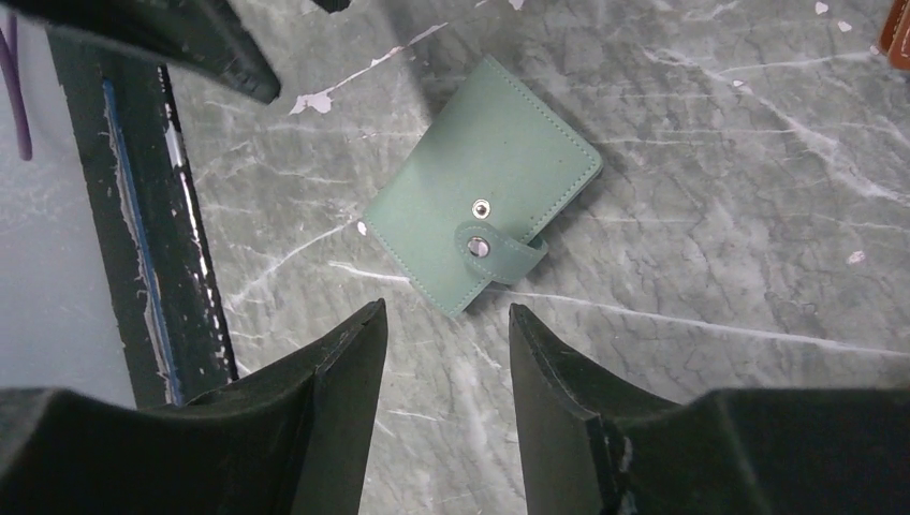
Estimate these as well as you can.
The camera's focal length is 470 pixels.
Operator: How much further along its pointing direction must the tool tip go to reach the level of the card holder at (500, 165)? In mm, please. No need to be exact. Just the number.
Robot: 86
Operator: Lateral shift needed to align the end effector with the card holder at (500, 165)? In mm, please. No need to be exact.
Robot: 22 to the right
